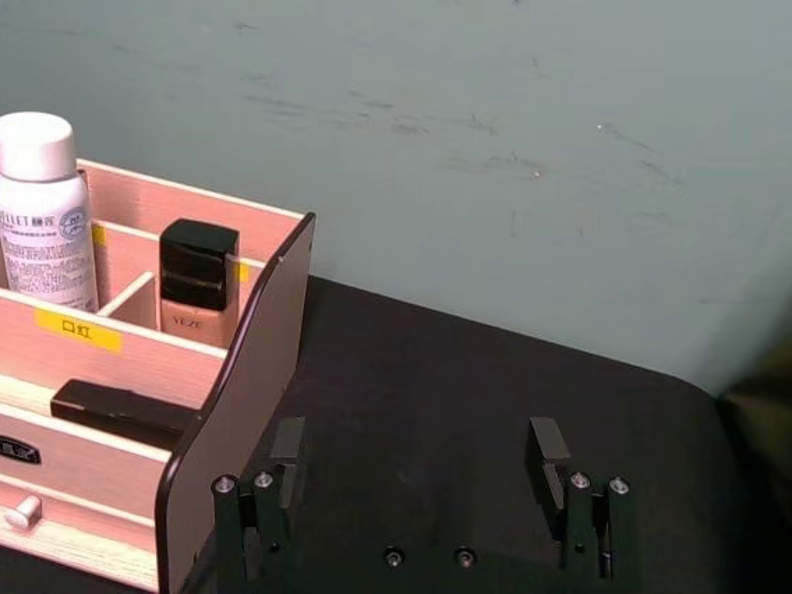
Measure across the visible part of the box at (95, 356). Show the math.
True size ~ 23.2 cm
Edge pixels: (47, 557), (140, 175)
Size in the image = sqrt((140 - 47)**2 + (557 - 175)**2) = 393 px
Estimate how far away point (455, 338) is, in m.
0.508
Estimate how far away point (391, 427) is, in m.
0.402
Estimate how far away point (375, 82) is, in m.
0.479
